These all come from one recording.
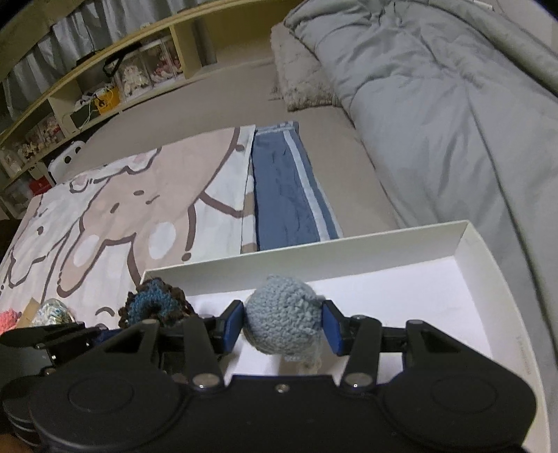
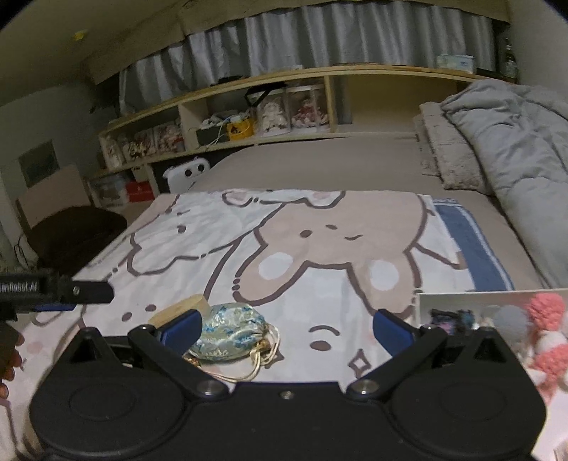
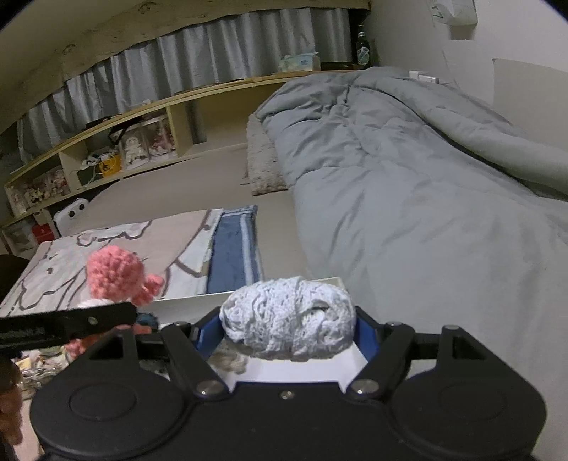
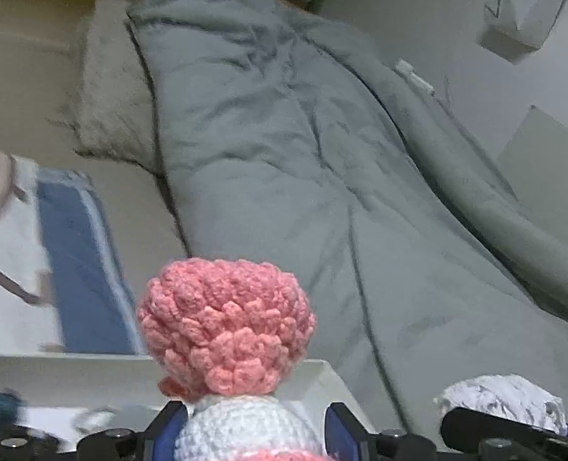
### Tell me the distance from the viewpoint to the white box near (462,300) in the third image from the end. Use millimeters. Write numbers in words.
two hundred forty-six millimetres

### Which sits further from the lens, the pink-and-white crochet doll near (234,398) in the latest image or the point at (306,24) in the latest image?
the point at (306,24) in the latest image

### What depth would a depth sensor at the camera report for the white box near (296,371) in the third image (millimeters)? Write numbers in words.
two hundred eighty-eight millimetres

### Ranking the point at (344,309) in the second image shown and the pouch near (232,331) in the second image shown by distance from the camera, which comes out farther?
the point at (344,309) in the second image shown

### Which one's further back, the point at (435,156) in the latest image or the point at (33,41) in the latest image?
the point at (33,41) in the latest image

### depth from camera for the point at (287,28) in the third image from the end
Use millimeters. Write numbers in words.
nine hundred ninety-eight millimetres

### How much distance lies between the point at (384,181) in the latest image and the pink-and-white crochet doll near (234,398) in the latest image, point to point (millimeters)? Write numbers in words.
five hundred millimetres

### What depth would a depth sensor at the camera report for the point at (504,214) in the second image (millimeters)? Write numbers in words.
four hundred seventy-one millimetres

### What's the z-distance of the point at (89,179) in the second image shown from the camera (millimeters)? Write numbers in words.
one thousand four hundred thirty-three millimetres

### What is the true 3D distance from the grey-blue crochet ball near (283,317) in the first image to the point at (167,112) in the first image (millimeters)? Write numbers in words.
seven hundred ninety-two millimetres

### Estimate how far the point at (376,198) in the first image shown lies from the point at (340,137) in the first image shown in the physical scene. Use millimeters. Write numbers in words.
one hundred seventy-five millimetres

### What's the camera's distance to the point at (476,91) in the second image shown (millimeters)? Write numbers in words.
five hundred six millimetres

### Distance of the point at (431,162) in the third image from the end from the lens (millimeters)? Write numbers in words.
seven hundred six millimetres

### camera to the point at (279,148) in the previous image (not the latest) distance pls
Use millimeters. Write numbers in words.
six hundred fifty-six millimetres

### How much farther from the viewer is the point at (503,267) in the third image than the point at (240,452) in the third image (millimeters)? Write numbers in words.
one hundred fifty-five millimetres

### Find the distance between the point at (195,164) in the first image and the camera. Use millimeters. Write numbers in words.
four hundred two millimetres

